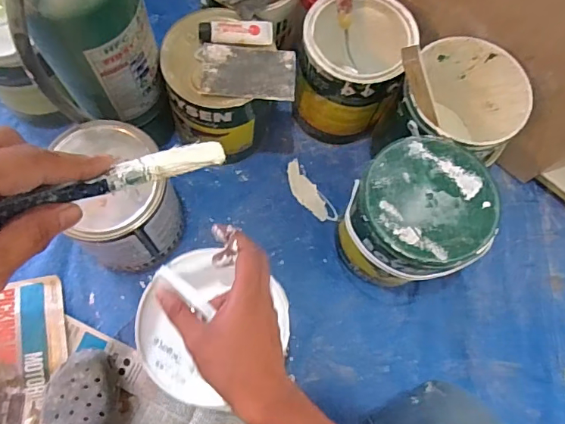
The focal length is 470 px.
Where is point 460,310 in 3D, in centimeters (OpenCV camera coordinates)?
(28.1, 15.7, 77.9)

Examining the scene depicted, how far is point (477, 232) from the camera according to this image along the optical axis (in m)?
0.60

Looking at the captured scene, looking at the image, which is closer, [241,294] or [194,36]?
[241,294]

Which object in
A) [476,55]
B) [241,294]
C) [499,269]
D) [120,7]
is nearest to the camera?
[241,294]

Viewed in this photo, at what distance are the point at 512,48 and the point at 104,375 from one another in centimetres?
74.3

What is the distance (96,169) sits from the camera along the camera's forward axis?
0.859 feet

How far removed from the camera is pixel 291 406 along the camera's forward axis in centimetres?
36.9

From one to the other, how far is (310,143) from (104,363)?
1.615 feet

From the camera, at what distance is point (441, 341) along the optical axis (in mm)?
766

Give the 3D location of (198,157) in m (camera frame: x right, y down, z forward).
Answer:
(-0.051, -0.034, 0.286)

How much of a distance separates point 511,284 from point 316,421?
567mm

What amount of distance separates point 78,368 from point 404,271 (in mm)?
471

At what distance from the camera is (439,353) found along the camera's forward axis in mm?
761

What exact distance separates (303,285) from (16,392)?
45.8cm

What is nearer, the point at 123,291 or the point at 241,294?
the point at 241,294

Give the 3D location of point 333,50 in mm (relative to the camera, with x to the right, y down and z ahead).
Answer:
(82, -263, 772)

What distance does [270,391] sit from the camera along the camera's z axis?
0.37m

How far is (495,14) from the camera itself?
0.68 m

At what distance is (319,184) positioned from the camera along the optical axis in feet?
2.73

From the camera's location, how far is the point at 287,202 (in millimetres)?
820

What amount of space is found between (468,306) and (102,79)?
0.64m

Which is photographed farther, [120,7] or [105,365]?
[105,365]

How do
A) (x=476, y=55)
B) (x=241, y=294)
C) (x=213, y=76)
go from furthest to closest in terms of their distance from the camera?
(x=476, y=55)
(x=213, y=76)
(x=241, y=294)
